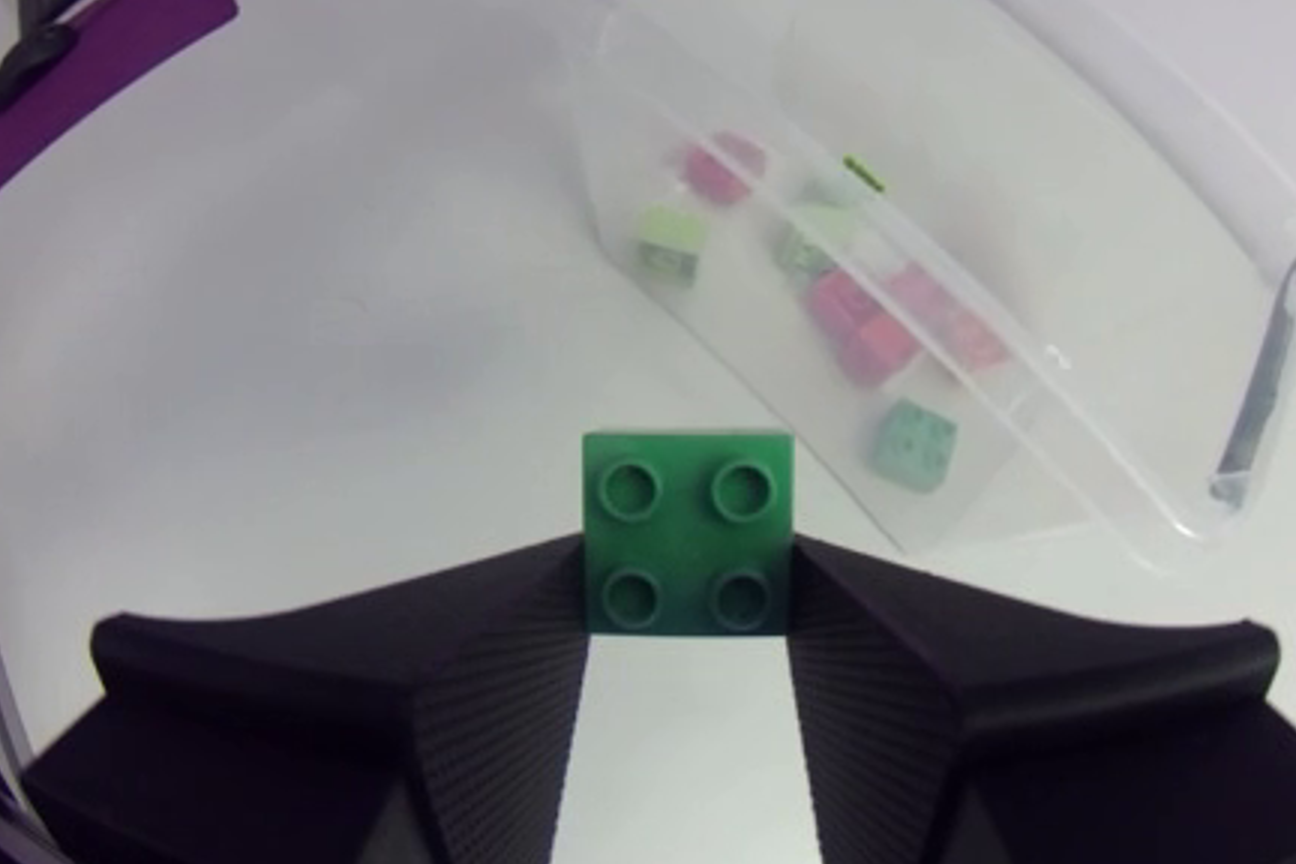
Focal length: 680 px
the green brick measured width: 1.2 inches
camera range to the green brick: 3.9 inches
